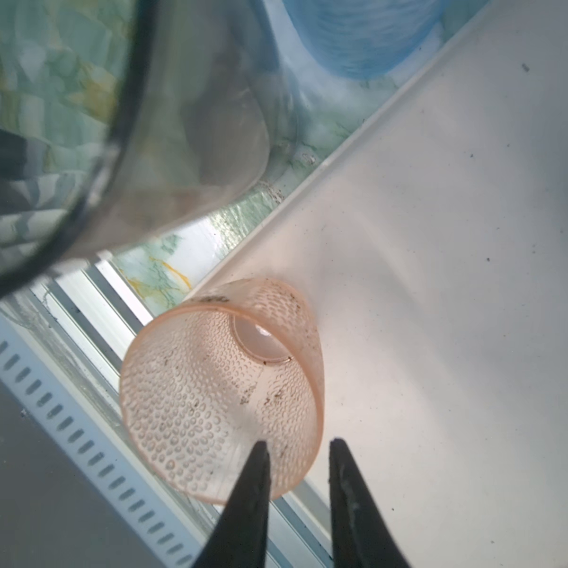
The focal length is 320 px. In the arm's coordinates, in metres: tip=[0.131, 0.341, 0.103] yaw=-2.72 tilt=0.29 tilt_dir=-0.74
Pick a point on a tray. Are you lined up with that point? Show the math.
Tray: at (507, 246)
Where the gripper would land: (309, 338)
Offset right in the picture ≈ 0.097 m
Offset up in the picture ≈ 0.051 m
Picture right, in the arm's axes = (cos(yaw), sin(yaw)) = (cos(-2.72), sin(-2.72)) = (-0.912, -0.409)
Picture up, in the arm's axes = (-sin(yaw), cos(yaw)) = (0.409, -0.912)
Move = offset right × picture right + offset up × picture up = 0.097 × (-0.912, -0.409) + 0.051 × (0.409, -0.912) = (-0.068, -0.086) m
Goal = tip + move = (0.131, 0.341) + (-0.068, -0.086) = (0.063, 0.255) m
Distance to move = √((-0.068)² + (-0.086)²) = 0.110 m
Lined up (within 0.02 m)? 0.110 ≥ 0.02, so no
